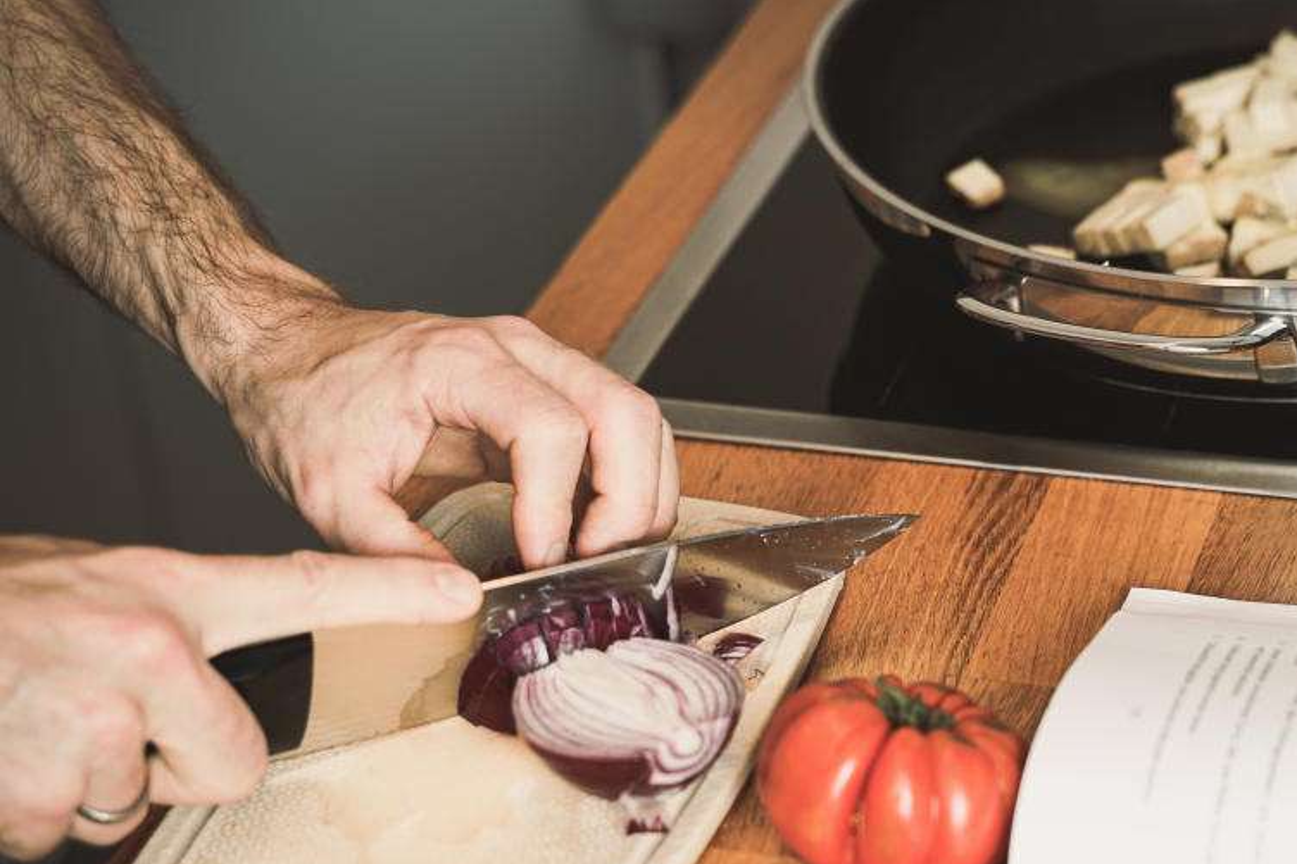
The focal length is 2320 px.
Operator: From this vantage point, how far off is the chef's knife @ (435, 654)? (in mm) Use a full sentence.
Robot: In camera coordinates, the chef's knife @ (435, 654) has a depth of 778 millimeters.
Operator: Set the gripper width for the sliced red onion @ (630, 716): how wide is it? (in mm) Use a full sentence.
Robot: The width across the sliced red onion @ (630, 716) works out to 74 millimeters.
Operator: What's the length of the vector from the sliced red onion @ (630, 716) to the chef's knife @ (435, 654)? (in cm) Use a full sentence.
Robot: A string stretched from the sliced red onion @ (630, 716) to the chef's knife @ (435, 654) would measure 7.1 centimeters.
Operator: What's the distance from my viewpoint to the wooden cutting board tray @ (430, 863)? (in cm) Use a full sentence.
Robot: The wooden cutting board tray @ (430, 863) appears at a camera distance of 75.4 centimeters.
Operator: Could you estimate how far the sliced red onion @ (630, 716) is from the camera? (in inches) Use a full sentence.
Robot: The distance from the camera to the sliced red onion @ (630, 716) is 30.0 inches.
